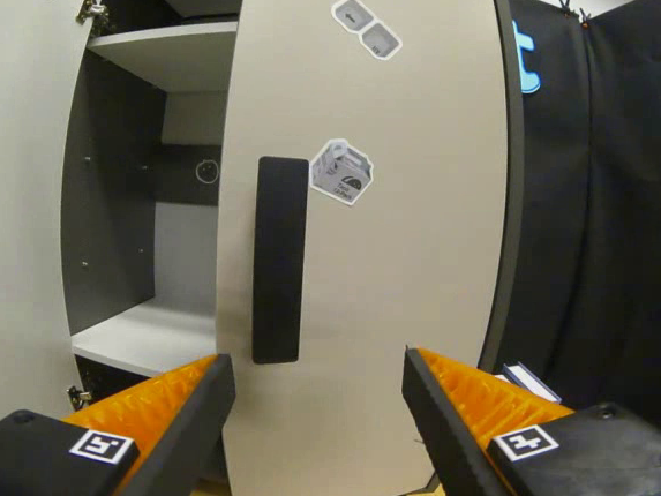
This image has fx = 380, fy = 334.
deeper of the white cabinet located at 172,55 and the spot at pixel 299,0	The white cabinet located at 172,55
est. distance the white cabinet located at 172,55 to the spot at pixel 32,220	11.9 inches
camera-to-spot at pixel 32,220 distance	12.2 inches
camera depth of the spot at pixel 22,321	11.8 inches
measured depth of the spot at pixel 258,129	10.0 inches
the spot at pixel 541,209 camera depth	37.9 inches
